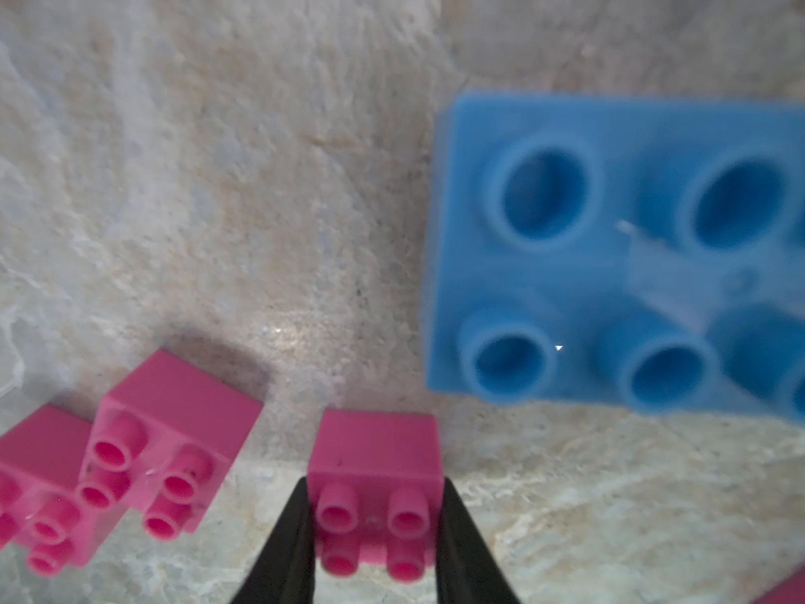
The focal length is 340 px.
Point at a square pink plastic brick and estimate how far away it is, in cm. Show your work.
Location: (376, 476)
Edge pixels: (309, 492), (442, 499)
Size in pixels = √((442 - 309)² + (499 - 492)²) = 133 px
True size ≈ 3.1 cm
Depth = focal length · true size / size in pixels = 340 · 3.1 / 133 = 7.9 cm
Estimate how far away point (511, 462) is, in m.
0.098
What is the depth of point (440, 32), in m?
0.061
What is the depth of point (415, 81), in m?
0.064
